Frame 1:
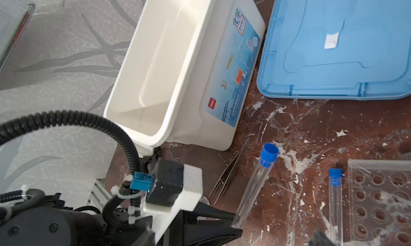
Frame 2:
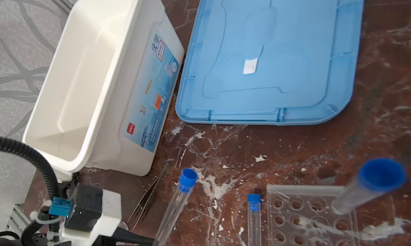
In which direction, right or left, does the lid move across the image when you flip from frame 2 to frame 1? right
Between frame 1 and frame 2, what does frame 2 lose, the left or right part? left
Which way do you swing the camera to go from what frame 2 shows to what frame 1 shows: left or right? left
